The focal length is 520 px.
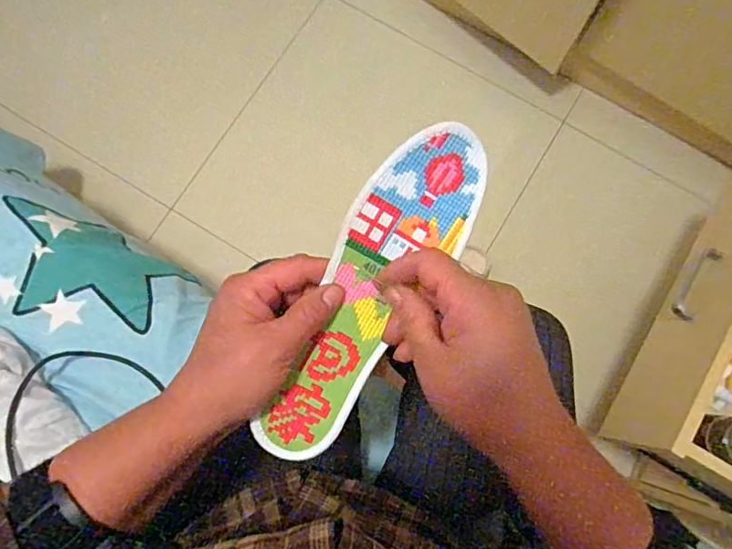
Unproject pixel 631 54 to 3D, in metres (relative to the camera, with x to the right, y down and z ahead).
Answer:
(0.533, -0.441, 1.048)

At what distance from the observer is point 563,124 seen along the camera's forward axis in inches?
43.18

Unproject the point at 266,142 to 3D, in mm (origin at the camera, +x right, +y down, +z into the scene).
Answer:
(-225, -297, 1185)

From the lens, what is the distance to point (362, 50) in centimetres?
122.4

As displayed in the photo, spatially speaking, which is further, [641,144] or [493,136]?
[493,136]

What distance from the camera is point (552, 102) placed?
1.123m

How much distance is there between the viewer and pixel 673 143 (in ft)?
3.398

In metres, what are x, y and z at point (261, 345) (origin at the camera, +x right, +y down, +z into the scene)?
(-0.056, 0.039, 0.282)

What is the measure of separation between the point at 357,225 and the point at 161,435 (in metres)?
0.153

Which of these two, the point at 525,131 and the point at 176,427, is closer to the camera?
the point at 176,427

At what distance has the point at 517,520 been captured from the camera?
0.252m

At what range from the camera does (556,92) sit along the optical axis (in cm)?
111.9

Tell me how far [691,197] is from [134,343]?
1002mm

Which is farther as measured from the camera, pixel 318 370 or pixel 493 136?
pixel 493 136

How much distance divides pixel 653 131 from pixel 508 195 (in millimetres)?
312

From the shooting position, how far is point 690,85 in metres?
1.004

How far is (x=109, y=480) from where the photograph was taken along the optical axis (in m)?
0.262

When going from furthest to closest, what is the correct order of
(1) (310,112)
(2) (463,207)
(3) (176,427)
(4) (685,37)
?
(1) (310,112), (4) (685,37), (2) (463,207), (3) (176,427)

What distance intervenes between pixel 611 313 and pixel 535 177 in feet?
1.034

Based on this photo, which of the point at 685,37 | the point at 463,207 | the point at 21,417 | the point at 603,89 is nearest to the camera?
the point at 463,207

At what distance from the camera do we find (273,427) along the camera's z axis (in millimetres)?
309

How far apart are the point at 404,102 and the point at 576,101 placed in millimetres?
389

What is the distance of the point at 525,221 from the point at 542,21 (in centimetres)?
43.9
